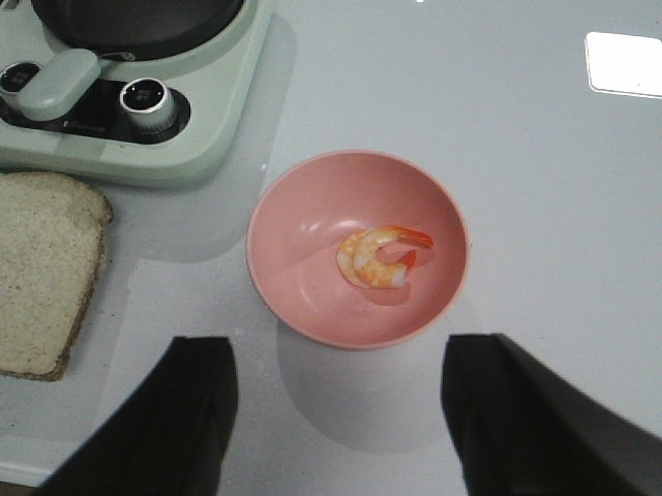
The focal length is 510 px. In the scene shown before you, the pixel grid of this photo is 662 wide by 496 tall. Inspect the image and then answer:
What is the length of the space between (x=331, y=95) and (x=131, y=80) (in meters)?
0.160

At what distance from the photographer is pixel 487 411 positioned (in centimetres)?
8.8

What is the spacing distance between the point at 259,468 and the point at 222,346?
230mm

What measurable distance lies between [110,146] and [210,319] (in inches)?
5.26

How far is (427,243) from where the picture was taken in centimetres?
33.8

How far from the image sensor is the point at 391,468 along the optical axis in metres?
0.303

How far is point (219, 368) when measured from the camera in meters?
0.099

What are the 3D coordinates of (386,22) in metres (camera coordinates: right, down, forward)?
(0.055, -0.200, 0.480)

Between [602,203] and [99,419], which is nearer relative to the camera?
[99,419]

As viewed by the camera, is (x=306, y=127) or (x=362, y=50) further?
(x=362, y=50)

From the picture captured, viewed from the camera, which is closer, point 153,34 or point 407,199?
point 407,199

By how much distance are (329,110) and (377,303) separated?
0.180 meters

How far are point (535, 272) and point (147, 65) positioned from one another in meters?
0.315

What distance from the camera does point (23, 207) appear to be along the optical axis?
1.140 ft

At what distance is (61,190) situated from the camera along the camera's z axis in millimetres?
354

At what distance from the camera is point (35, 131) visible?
346 mm

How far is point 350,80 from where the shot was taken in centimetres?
44.7

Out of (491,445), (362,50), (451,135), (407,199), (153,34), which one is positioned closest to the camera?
(491,445)

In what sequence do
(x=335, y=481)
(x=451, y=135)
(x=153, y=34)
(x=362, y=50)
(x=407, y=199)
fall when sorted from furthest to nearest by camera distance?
(x=362, y=50)
(x=451, y=135)
(x=153, y=34)
(x=407, y=199)
(x=335, y=481)

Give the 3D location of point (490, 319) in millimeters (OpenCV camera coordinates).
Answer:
(110, 57, 345)

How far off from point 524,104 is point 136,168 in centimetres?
31.5

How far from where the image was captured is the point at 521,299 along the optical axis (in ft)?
1.154

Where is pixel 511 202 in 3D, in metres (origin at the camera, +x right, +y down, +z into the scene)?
(0.139, -0.026, 0.388)
